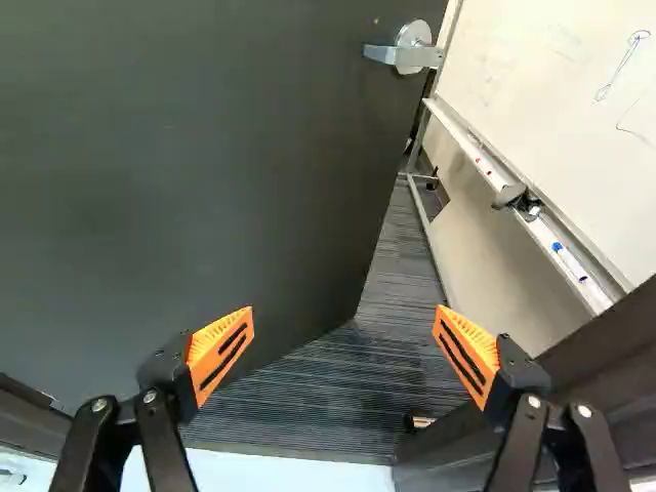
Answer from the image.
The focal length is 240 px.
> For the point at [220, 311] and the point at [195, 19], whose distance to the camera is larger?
The point at [220, 311]
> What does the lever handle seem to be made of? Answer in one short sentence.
It seems to be made of metal.
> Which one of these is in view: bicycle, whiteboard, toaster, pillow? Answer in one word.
Whiteboard
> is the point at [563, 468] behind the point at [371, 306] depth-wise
No
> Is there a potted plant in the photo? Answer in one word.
No
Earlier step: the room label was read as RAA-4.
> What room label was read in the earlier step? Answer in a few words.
Room label RAA-4
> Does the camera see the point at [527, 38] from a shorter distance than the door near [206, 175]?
No
